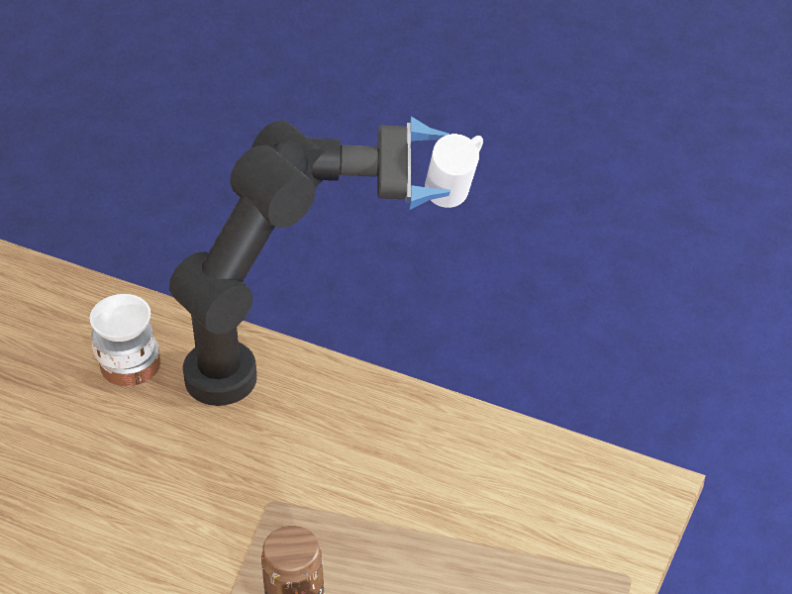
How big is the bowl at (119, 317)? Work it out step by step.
Actual size ≈ 8.1 cm
Opposite edges: (90, 317), (149, 317)
Apparent size = 149 - 90 = 59 px
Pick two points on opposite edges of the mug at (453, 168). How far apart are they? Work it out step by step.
Actual size ≈ 6.3 cm
Opposite edges: (431, 163), (474, 174)
Apparent size = √((474 - 431)² + (174 - 163)²) = 44 px
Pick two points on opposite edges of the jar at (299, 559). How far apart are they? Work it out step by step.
Actual size ≈ 7.1 cm
Opposite edges: (261, 559), (322, 559)
Apparent size = 322 - 261 = 61 px
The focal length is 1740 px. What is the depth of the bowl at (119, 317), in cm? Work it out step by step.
Depth = focal length · actual size / apparent size = 1740 · 8.1 / 59 = 238.9 cm
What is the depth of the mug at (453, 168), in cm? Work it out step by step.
Depth = focal length · actual size / apparent size = 1740 · 6.3 / 44 = 249.1 cm
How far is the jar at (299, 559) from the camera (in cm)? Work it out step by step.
Depth = focal length · actual size / apparent size = 1740 · 7.1 / 61 = 202.5 cm
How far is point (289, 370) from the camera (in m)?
2.444
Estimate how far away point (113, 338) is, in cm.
235.8
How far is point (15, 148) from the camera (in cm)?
407.2
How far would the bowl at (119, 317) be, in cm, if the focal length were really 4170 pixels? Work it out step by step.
Depth = focal length · actual size / apparent size = 4170 · 8.1 / 59 = 572.5 cm
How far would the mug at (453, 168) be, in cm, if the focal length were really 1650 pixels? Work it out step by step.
Depth = focal length · actual size / apparent size = 1650 · 6.3 / 44 = 236.2 cm
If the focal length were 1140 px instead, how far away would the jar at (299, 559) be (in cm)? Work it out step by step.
Depth = focal length · actual size / apparent size = 1140 · 7.1 / 61 = 132.7 cm
